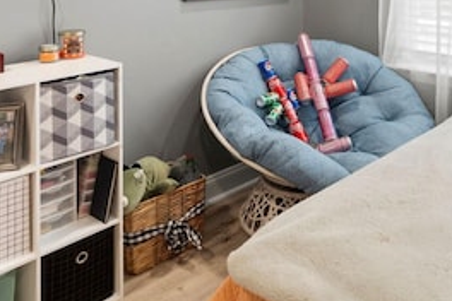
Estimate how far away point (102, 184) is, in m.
2.45
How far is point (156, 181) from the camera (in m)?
2.82
